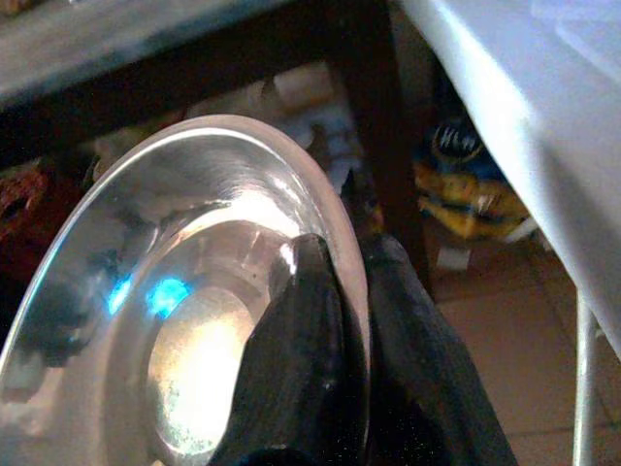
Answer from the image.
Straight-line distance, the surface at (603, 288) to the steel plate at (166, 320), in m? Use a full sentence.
The actual distance between the surface at (603, 288) and the steel plate at (166, 320) is close to 0.162 m.
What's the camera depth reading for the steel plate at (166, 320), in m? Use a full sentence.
The steel plate at (166, 320) lies at roughly 0.168 m from the camera.
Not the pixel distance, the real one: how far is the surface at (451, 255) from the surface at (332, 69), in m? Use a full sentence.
From the surface at (451, 255) to the surface at (332, 69) it is 0.573 m.
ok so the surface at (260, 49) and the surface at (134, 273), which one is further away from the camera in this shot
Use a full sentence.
Of the surface at (260, 49) and the surface at (134, 273), the more distant from the viewpoint is the surface at (260, 49).
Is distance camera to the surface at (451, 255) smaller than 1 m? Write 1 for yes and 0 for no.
1
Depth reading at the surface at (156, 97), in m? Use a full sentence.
The surface at (156, 97) has a depth from the camera of 0.395 m.
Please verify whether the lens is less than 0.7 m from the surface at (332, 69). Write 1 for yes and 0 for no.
1
